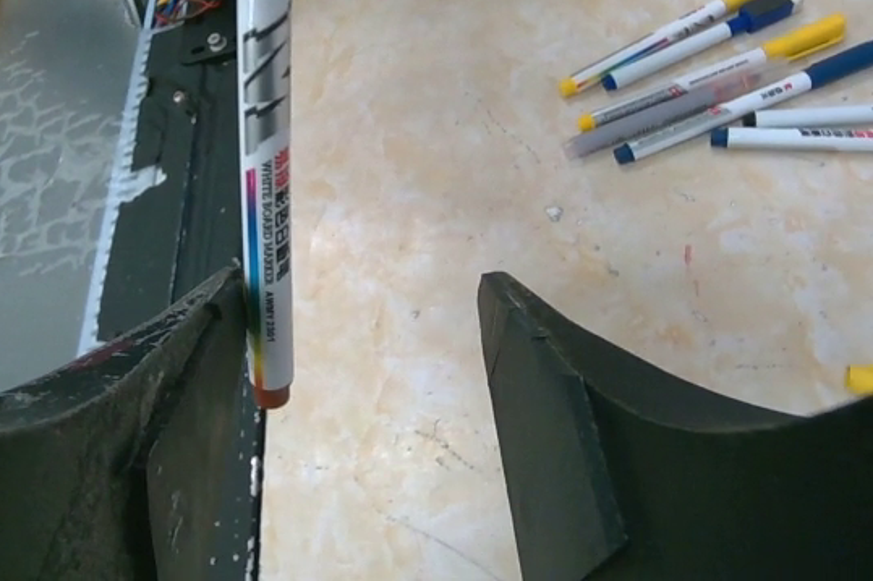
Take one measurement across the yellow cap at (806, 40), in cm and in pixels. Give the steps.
Actual span ≈ 4.0 cm
Edge pixels: (769, 56), (846, 23)
Span in the image = √((846 - 769)² + (56 - 23)²) = 84 px
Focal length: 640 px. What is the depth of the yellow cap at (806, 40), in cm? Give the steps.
Depth = focal length · actual span / span in the image = 640 · 4.0 / 84 = 30.5 cm
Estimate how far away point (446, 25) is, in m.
0.421
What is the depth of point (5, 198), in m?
0.476
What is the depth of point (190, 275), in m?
0.390
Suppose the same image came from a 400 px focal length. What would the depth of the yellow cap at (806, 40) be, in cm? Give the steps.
Depth = focal length · actual span / span in the image = 400 · 4.0 / 84 = 19.0 cm
